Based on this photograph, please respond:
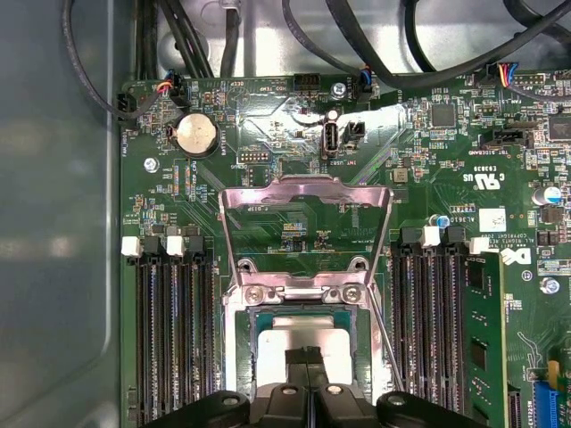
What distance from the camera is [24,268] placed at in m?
0.116

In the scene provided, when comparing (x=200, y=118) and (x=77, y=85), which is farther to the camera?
(x=200, y=118)

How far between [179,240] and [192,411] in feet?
0.260

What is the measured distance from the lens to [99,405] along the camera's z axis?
0.522 feet

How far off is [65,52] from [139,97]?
41 mm

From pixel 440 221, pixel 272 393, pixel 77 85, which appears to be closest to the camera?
pixel 272 393

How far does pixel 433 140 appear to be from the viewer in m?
0.175

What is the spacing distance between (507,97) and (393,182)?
0.072 meters

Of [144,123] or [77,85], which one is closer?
[77,85]

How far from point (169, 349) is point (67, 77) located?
5.06 inches

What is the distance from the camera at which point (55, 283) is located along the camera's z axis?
13.2cm

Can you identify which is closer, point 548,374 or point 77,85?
point 77,85

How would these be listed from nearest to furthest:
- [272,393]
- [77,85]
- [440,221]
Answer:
[272,393]
[77,85]
[440,221]

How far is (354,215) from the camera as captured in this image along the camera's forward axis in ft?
0.572

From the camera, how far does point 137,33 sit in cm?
19.6

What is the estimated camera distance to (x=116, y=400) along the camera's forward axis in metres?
0.172

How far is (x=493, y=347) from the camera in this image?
144 millimetres

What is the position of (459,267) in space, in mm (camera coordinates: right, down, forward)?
(83, 24, 166)

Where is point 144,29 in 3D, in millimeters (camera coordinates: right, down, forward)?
(-78, -105, 196)

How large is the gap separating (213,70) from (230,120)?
0.039 m

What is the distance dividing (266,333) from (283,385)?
0.052 metres

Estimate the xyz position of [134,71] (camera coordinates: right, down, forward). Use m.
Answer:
(-0.083, -0.081, 0.194)

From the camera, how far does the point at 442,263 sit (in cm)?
16.8
